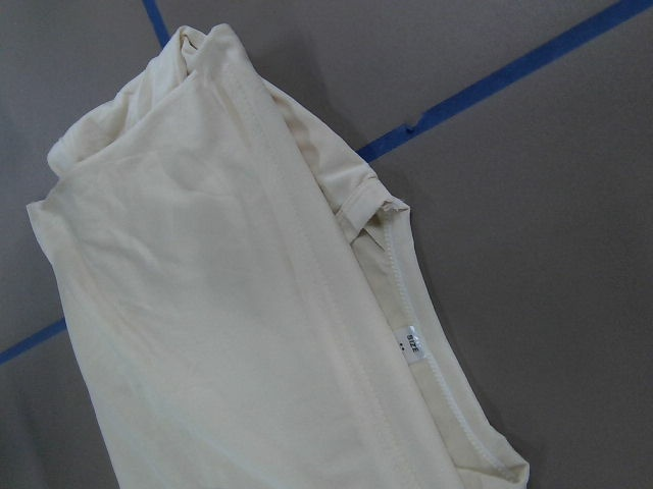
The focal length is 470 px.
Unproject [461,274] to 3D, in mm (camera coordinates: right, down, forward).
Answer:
(73, 17, 257)

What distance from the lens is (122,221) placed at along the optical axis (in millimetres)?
341

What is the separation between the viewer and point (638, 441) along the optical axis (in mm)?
226

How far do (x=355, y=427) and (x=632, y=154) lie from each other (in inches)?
8.13

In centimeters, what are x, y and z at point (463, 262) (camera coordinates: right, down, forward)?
(7.4, 1.1, 25.6)

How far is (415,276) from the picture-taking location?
0.864 feet

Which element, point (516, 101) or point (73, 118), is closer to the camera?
point (516, 101)

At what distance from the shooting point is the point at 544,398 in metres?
0.243

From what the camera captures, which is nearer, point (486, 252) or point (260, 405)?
point (486, 252)

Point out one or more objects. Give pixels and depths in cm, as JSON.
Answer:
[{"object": "small white neck label", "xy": [410, 340], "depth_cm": 26.8}]

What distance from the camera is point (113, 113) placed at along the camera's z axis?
0.341 metres

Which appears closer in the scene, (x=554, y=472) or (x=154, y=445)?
(x=554, y=472)

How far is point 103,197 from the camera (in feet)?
1.129

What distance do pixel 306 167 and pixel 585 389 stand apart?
19.1 centimetres

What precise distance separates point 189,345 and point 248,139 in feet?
0.491

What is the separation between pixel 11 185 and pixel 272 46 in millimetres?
285

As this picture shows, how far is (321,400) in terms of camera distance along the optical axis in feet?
0.951

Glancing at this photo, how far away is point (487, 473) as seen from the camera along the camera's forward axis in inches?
10.00
